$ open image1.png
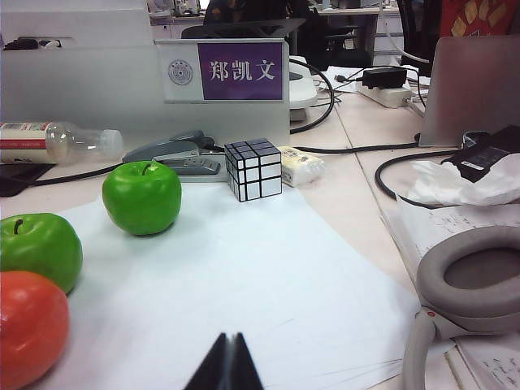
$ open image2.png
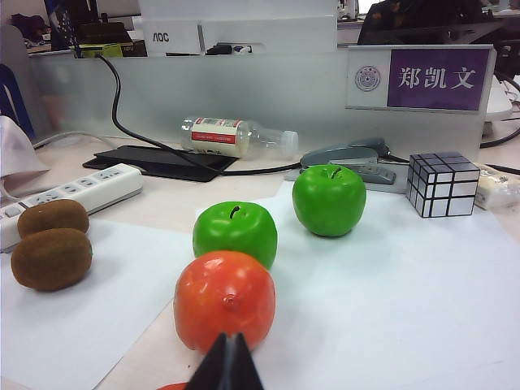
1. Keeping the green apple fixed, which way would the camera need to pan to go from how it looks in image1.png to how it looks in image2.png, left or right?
Left
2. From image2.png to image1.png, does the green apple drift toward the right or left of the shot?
Left
